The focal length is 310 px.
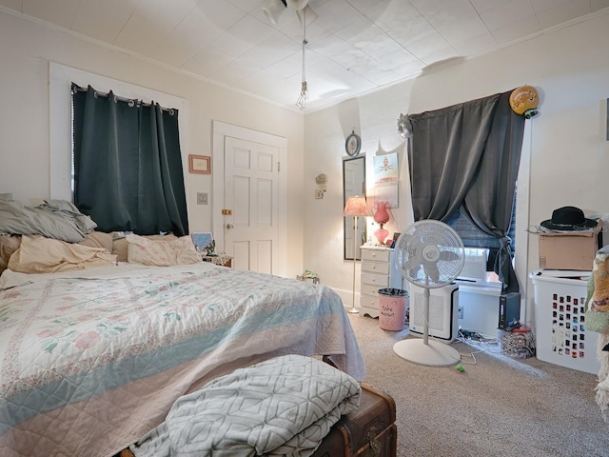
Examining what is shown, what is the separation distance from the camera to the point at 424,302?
2.57 metres

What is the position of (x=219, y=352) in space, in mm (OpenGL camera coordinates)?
(-324, -472, -1189)

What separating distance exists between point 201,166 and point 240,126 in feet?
2.44

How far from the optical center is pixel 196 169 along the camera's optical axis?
3.46 metres

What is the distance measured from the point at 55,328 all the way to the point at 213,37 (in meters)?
2.56

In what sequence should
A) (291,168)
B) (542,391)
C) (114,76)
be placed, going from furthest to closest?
(291,168), (114,76), (542,391)

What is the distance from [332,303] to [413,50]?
2.50 meters

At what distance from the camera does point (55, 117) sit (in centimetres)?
259

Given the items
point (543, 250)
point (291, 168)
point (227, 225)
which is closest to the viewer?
point (543, 250)

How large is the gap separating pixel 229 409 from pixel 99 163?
2.73 meters

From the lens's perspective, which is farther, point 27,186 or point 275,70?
point 275,70

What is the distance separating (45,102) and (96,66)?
543 millimetres

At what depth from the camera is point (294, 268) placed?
4.50 m

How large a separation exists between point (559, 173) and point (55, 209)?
4.02 metres

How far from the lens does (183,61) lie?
10.2 ft

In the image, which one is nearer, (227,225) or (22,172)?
(22,172)

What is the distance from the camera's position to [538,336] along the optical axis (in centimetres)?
238

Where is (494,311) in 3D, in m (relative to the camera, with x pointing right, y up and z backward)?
(1.70, -0.75, -2.80)

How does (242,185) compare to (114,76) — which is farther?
(242,185)

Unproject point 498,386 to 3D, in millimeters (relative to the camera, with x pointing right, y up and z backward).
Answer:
(1253, -1019, -2025)

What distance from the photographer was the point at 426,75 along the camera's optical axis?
10.9ft

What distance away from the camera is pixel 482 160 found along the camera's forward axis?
2.90m

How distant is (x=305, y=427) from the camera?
855 millimetres
